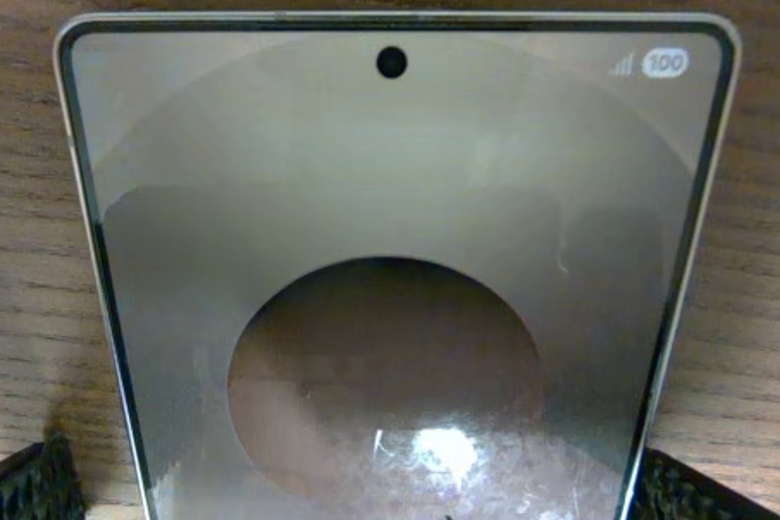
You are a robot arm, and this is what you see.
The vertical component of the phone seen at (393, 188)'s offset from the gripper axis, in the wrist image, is 2.0 inches up.
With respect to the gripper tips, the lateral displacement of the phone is 0.2 inches to the right.
